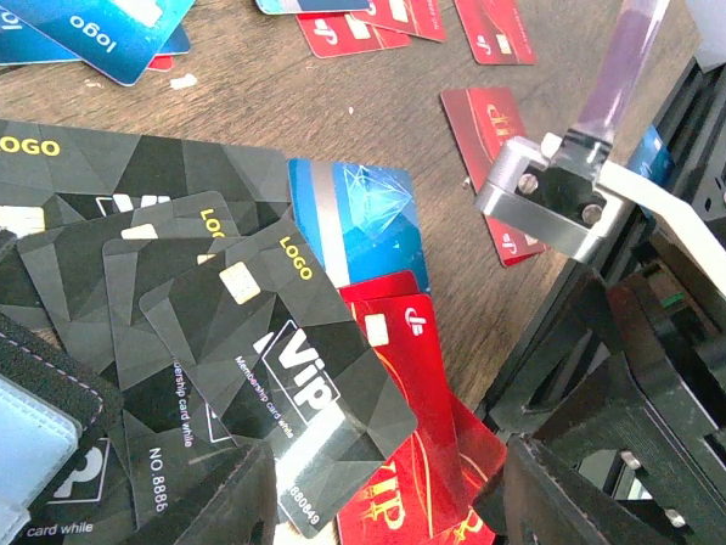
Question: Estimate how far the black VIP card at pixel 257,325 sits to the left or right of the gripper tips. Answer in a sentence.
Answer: My estimate is 41mm left.

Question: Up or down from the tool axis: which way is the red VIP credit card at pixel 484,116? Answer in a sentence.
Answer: It's up.

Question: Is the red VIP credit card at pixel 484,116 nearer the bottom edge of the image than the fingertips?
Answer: No.

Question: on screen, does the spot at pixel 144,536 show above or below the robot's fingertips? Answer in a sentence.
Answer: In the image, the spot at pixel 144,536 is below the robot's fingertips.

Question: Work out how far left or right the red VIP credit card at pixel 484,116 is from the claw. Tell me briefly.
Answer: Estimate: 46mm right.

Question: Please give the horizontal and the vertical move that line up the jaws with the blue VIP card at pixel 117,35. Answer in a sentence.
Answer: You'd go 79mm left and 82mm up.

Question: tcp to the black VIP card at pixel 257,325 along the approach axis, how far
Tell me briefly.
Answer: About 56mm along the axis.

